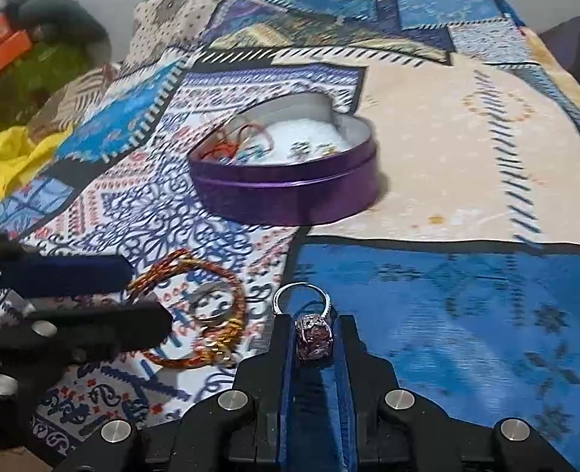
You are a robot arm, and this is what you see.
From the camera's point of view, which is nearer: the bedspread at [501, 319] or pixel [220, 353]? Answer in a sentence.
Of the bedspread at [501, 319] and pixel [220, 353], the camera is closer to the bedspread at [501, 319].
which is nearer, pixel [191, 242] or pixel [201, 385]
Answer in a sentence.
Measured from the camera, the closer of pixel [191, 242] and pixel [201, 385] is pixel [201, 385].
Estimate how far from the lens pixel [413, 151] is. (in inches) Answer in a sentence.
The distance from the camera to pixel [413, 151] is 8.2 inches.
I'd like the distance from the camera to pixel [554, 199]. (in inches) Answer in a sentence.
Pixel [554, 199] is at a depth of 5.9 inches.
